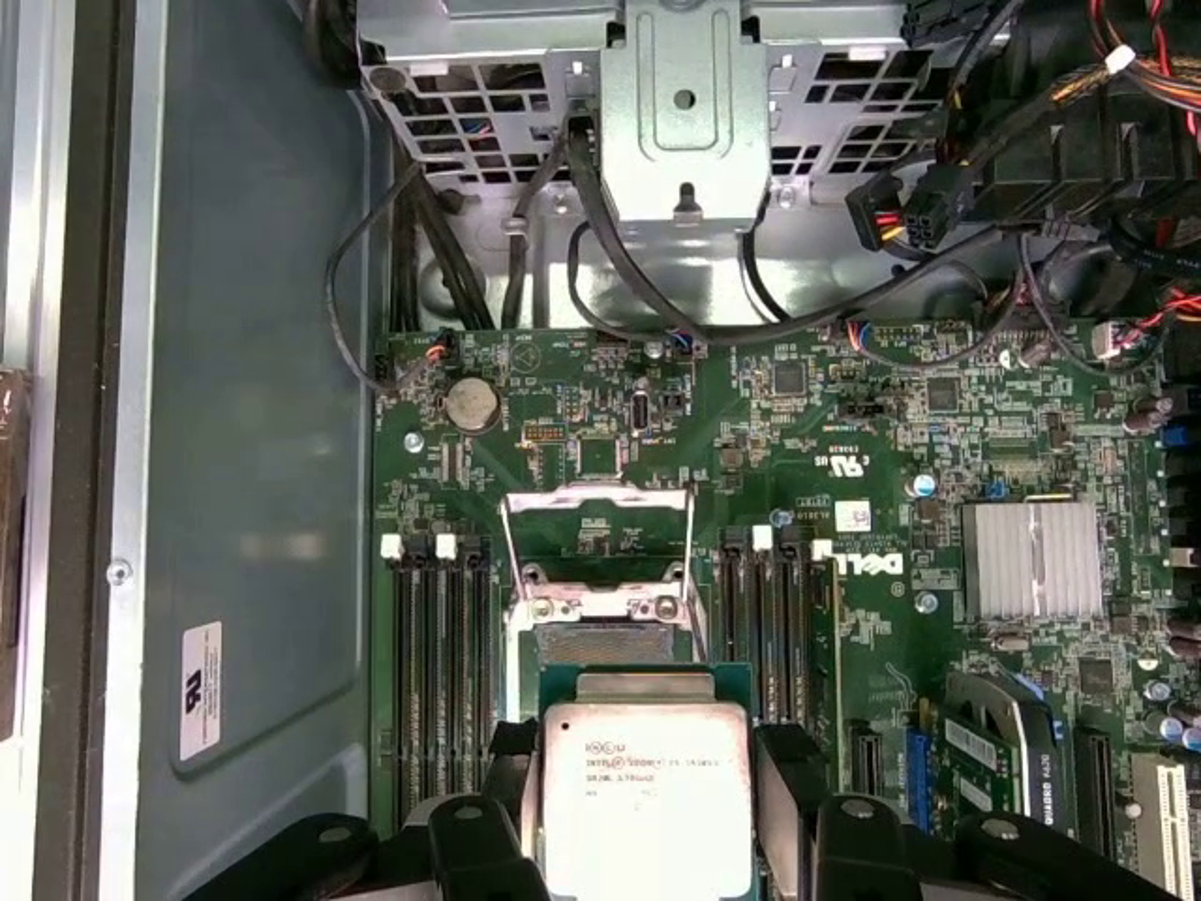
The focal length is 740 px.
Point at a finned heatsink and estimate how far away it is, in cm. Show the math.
Position in the image: (1033, 560)
Edge pixels: (965, 564), (1098, 558)
Span in the image = √((1098 − 965)² + (564 − 558)²) = 133 px
Actual span ≈ 4.6 cm
Distance = focal length × actual span ÷ span in the image = 740 × 4.6 ÷ 133 = 25.6 cm
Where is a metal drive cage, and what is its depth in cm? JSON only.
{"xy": [680, 96], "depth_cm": 21.4}
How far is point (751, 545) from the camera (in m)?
0.27
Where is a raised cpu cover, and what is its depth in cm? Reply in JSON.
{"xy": [601, 549], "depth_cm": 28.5}
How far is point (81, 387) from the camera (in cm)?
14.3
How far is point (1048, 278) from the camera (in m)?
0.27
